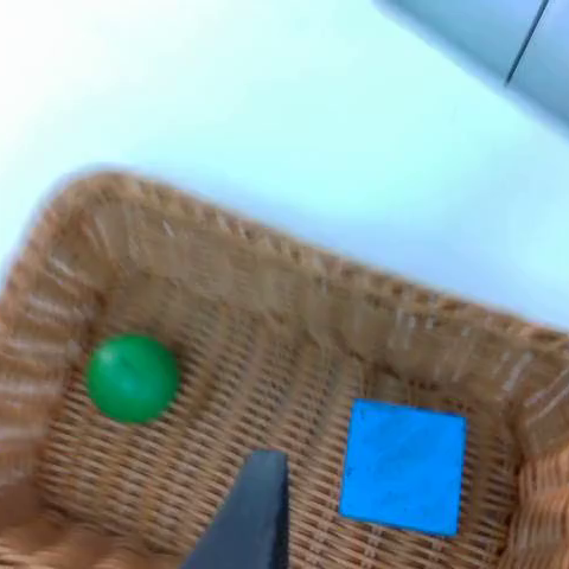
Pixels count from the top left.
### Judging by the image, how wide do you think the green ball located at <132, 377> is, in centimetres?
4.3 cm

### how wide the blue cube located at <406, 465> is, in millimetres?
49 mm

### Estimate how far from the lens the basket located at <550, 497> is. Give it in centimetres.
33.4 cm

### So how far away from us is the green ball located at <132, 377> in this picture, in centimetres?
33.4 cm

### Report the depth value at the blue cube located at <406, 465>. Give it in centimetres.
30.3 cm

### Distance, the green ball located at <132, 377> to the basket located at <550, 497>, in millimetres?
200 mm

